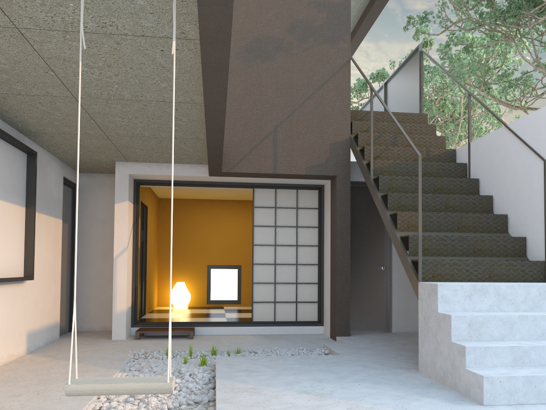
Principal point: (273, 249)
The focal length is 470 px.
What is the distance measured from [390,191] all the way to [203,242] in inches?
192

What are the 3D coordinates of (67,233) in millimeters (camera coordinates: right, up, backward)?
(-2727, 220, -6261)

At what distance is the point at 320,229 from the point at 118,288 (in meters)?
2.76

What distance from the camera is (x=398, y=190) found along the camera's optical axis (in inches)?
193

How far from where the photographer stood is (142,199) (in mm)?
6897

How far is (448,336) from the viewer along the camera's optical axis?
3.35m

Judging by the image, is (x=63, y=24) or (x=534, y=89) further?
(x=534, y=89)

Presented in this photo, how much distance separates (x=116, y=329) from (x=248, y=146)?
9.01 feet

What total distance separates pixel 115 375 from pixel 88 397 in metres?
0.70

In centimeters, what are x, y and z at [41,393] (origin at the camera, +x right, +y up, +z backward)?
(-164, -102, -333)

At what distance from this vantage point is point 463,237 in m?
4.18

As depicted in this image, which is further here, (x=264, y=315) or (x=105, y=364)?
(x=264, y=315)

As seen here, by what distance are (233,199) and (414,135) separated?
4.24 metres

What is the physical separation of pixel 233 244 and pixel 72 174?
3.56m

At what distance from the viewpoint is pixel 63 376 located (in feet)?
12.6

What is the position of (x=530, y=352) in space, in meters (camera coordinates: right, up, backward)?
(1.74, -0.69, -3.18)

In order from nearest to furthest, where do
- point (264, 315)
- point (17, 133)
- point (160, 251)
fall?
point (17, 133), point (264, 315), point (160, 251)

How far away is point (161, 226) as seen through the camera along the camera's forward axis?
29.4 ft

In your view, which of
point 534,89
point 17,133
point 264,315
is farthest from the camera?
point 534,89

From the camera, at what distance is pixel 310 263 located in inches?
258

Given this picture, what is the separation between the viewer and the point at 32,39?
268cm

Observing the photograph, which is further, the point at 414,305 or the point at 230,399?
the point at 414,305

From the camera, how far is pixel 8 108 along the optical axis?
386cm
